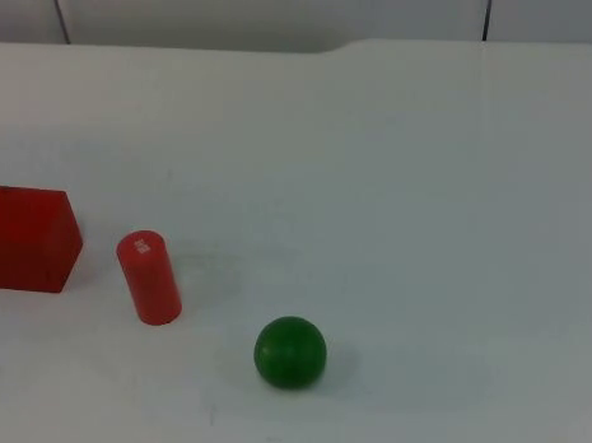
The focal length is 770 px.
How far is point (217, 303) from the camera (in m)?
0.517
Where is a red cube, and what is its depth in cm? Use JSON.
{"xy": [26, 239], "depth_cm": 48.8}
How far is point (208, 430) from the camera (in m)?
0.452
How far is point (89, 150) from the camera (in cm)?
62.4
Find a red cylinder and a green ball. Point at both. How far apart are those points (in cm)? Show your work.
Red cylinder: at (150, 278), depth ≈ 47.1 cm
Green ball: at (290, 351), depth ≈ 44.7 cm
Offset in the image plane ≈ 9.7 cm
Depth offset = 47.1 - 44.7 = 2.4 cm
Straight-line distance = sqrt(offset in the image plane^2 + depth offset^2) = sqrt(9.7^2 + 2.4^2) = 10.0 cm
